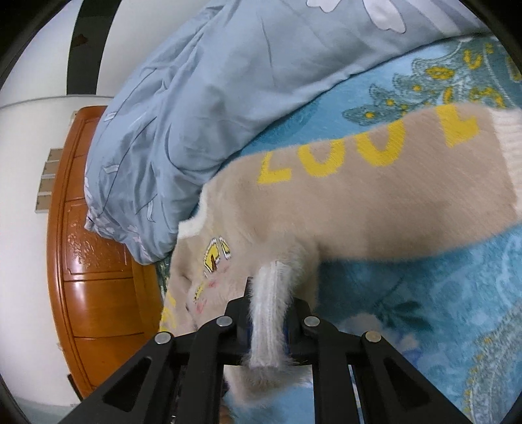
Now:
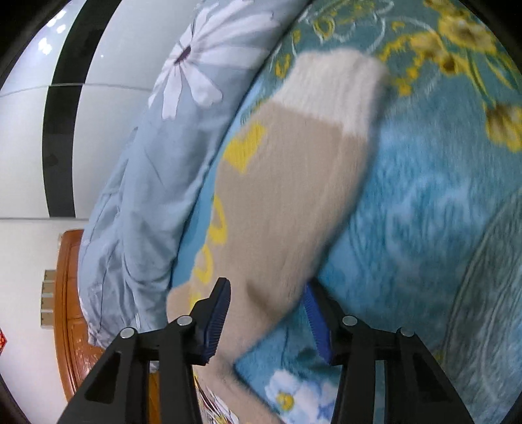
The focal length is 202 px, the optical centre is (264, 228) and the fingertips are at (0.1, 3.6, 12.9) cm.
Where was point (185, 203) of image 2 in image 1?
[295, 99]
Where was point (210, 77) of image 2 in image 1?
[399, 9]
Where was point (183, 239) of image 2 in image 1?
[261, 136]
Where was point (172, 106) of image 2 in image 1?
[329, 1]
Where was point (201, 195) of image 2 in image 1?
[322, 99]
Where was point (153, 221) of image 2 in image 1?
[237, 104]
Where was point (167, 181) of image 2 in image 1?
[282, 68]
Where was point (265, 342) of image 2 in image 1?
[367, 278]
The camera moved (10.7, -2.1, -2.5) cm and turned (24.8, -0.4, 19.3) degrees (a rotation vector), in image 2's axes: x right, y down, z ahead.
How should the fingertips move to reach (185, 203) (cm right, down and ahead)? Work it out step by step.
Same point in image 1: (295, 99)
Lens distortion: significant, but it mostly cancels in the depth
With the camera's turn undone = (295, 99) rotated by (-24.8, 0.4, -19.3) degrees = (267, 197)
Parallax in x = 267 − 185 = 82 px
Pixels from centre = 267 − 264 = 3 px
Depth = (focal length × move right − pixels from centre × move ahead) ÷ parallax = (202 × 10.7 − 3 × (-2.5)) ÷ 82 = (2161.4 − (-7.5)) ÷ 82 = 2168.9 ÷ 82 = 26.5 cm
Right of the camera ≈ -11.0 cm
Down from the camera ≈ -3.5 cm
From the fingertips = (right, down, depth) − fingertips = (-11.0, -3.5, 26.5) − (0.1, 3.6, 12.9) = (-11.1, -7.1, 13.6) cm
Would closing now pinch that exact spot? no
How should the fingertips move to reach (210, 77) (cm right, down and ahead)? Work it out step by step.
Same point in image 1: (399, 9)
Lens distortion: too large to triangulate
Depth by eye ≈ 15.7 cm
Right of the camera ≈ -5.4 cm
Down from the camera ≈ -15.3 cm
From the fingertips = (right, down, depth) − fingertips = (-5.4, -15.3, 15.7) − (0.1, 3.6, 12.9) = (-5.5, -18.9, 2.8) cm
Would closing now pinch that exact spot? no
